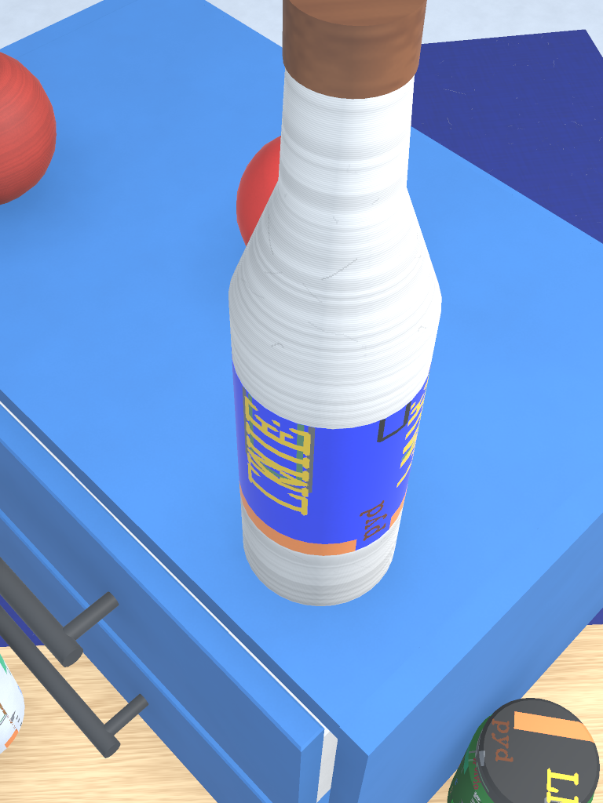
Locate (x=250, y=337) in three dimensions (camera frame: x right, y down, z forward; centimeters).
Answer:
(-1.4, -1.7, 26.5)

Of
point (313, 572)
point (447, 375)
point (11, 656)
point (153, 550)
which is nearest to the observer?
point (313, 572)

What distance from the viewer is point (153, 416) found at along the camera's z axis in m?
0.421

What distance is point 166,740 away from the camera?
57.6cm

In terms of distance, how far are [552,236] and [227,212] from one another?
0.536 feet

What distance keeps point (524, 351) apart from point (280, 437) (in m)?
0.194

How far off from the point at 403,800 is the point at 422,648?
16.7 cm

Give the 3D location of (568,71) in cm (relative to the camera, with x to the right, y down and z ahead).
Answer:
(27.8, -34.4, 102.9)

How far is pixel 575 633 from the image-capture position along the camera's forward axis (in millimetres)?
627

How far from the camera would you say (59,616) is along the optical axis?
1.993 feet

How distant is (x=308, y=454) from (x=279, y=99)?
0.325 m

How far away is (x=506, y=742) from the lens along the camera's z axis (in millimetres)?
501

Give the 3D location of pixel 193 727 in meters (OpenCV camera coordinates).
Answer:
(-0.053, 0.161, 0.485)

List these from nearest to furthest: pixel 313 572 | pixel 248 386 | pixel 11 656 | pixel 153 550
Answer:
pixel 248 386, pixel 313 572, pixel 153 550, pixel 11 656

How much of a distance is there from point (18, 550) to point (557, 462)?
322 millimetres

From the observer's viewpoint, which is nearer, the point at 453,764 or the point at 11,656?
the point at 453,764

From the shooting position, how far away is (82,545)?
43.0cm

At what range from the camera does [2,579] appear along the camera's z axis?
0.445 metres

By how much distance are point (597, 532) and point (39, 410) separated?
24.3 centimetres

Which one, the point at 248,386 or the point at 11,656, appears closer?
the point at 248,386

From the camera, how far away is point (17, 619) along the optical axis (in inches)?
25.62

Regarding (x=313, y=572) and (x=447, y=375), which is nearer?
(x=313, y=572)

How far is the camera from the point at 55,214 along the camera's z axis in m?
0.495
